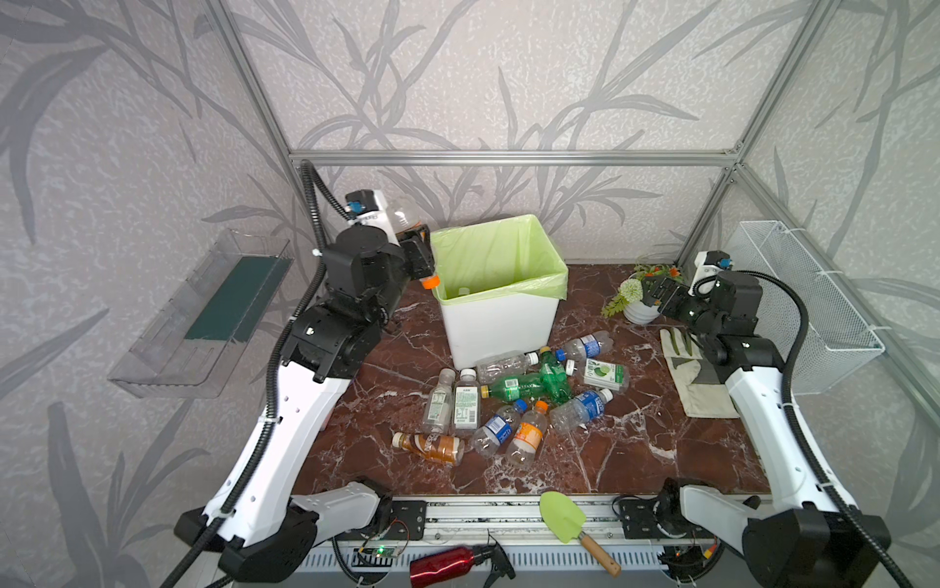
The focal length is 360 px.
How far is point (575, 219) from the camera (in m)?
1.160
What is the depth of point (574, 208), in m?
1.131
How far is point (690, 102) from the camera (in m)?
0.886
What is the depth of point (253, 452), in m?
0.372
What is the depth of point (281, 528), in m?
0.400
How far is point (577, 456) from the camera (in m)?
0.836
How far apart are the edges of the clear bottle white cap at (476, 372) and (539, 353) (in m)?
0.174
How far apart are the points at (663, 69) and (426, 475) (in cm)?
107.4
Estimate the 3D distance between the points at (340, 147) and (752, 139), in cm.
107.3
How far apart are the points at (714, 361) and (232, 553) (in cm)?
63.5
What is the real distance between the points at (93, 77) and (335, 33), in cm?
42.5
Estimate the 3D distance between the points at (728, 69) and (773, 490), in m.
0.878
